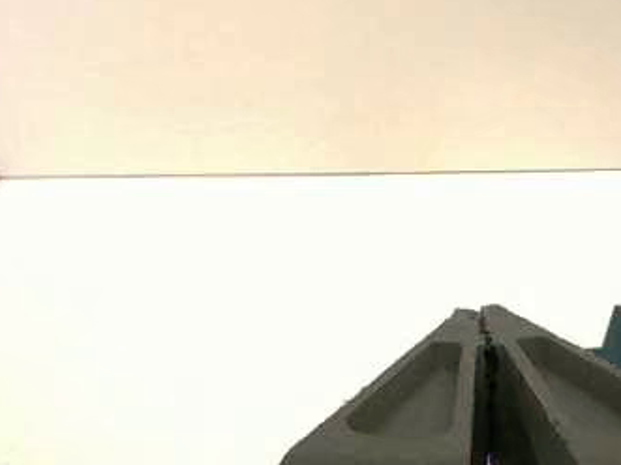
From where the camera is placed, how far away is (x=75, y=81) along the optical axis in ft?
2.01

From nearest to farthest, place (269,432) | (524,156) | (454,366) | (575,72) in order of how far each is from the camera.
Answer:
(454,366) → (269,432) → (575,72) → (524,156)

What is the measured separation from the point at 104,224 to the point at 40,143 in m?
0.08

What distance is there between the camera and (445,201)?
0.63 meters

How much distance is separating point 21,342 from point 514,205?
362 millimetres

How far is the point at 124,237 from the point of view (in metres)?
0.63

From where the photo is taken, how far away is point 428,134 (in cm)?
61.0

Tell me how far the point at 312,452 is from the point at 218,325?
48.1 cm

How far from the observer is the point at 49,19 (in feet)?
1.90

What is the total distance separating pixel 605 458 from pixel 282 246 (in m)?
0.53

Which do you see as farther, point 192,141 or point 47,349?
point 192,141

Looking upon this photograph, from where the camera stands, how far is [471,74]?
570mm

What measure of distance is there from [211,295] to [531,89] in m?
0.27

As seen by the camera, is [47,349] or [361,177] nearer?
[47,349]

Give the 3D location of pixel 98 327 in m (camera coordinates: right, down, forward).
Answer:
(-0.139, 0.063, 0.573)

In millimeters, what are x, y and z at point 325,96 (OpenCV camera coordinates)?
(13, -100, 597)

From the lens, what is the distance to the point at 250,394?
52.2 cm

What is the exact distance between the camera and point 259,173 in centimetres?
65.7

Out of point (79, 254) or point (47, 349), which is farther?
point (79, 254)

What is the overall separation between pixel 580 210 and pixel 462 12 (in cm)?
18.5

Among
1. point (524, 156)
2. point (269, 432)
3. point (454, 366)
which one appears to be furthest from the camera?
point (524, 156)

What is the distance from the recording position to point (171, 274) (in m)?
0.60

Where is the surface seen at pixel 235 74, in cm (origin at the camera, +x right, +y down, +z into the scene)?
(-5.2, -11.4, 59.3)
